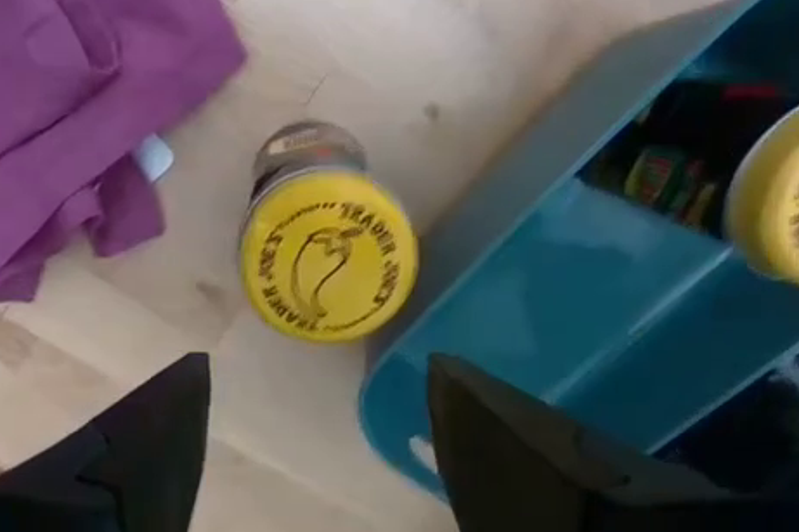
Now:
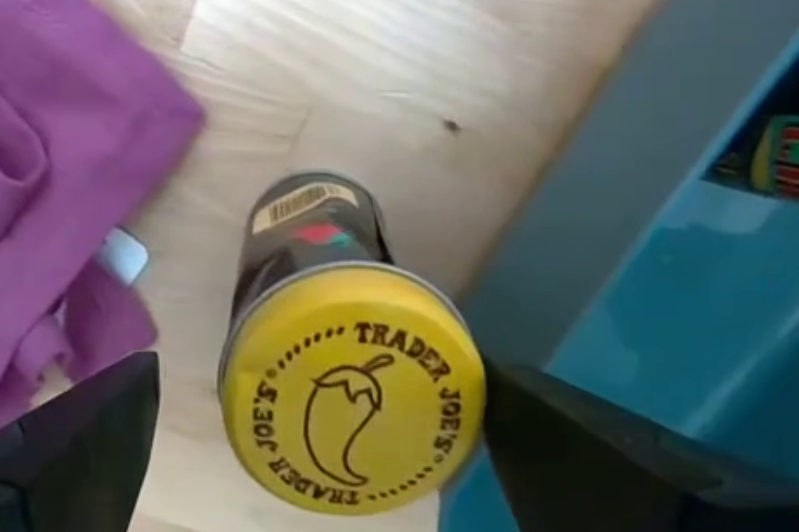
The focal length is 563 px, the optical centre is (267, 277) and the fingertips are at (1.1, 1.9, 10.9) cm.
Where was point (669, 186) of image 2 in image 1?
[551, 180]
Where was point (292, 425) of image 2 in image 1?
[286, 263]
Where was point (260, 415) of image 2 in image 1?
[267, 252]
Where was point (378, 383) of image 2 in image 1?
[348, 246]
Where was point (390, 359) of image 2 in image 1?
[359, 232]
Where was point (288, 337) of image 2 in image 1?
[298, 203]
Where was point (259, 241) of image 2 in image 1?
[275, 157]
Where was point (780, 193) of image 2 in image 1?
[638, 199]
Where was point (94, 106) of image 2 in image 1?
[166, 28]
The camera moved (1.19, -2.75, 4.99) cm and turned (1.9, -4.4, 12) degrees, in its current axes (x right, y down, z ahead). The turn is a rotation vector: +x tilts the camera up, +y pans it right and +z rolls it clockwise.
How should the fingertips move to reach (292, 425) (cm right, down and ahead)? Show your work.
Match in image 1: (286, 263)
Lens distortion: small
With the camera's turn undone = (286, 263) rotated by (-1.9, 4.4, -12) degrees = (328, 273)
Disparity in y = 273 - 425 = -152 px
Pixels from centre = 273 - 277 = -4 px
Depth = (focal length × move down - pixels from centre × move ahead) / disparity = (563 × (-2.75) - (-4) × 4.99) / (-152) = (-1548.25 - (-19.96)) / (-152) = -1528.29 / (-152) = 10.1 cm
Right of the camera = (x - centre x) × depth / focal length = (292 - 267) × 10.1 / 563 = 0.4 cm
Down from the camera = (y - centre y) × depth / focal length = (425 - 277) × 10.1 / 563 = 2.7 cm
From the fingertips = (right, down, depth) - fingertips = (0.4, 2.7, 10.1) - (1.1, 1.9, 10.9) = (-0.7, 0.8, -0.8) cm
Would the fingertips close on that exact spot? yes
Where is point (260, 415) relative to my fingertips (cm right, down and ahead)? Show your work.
Match in image 1: (267, 252)
Lens distortion: small
With the camera's turn undone = (267, 252) rotated by (-1.9, 4.4, -12) degrees = (307, 267)
Disparity in y = 267 - 415 = -148 px
Pixels from centre = 267 - 277 = -10 px
Depth = (focal length × move down - pixels from centre × move ahead) / disparity = (563 × (-2.75) - (-10) × 4.99) / (-148) = (-1548.25 - (-49.9)) / (-148) = -1498.35 / (-148) = 10.1 cm
Right of the camera = (x - centre x) × depth / focal length = (260 - 267) × 10.1 / 563 = -0.1 cm
Down from the camera = (y - centre y) × depth / focal length = (415 - 277) × 10.1 / 563 = 2.5 cm
From the fingertips = (right, down, depth) - fingertips = (-0.1, 2.5, 10.1) - (1.1, 1.9, 10.9) = (-1.2, 0.6, -0.8) cm
Would the fingertips close on that exact spot? yes
